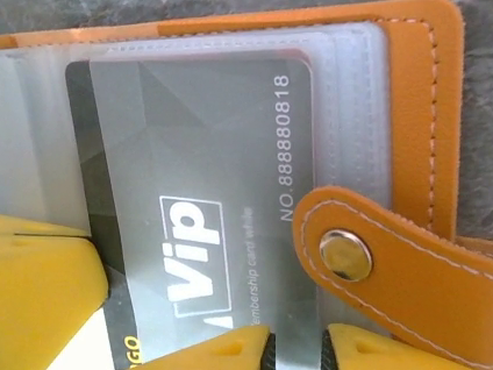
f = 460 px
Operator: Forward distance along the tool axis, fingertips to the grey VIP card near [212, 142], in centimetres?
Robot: 1.1 centimetres along the approach axis.
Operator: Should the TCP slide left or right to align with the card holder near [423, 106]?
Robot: Should be right.
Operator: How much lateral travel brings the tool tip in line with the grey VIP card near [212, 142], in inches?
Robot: 0.7 inches left to line up with the grey VIP card near [212, 142].
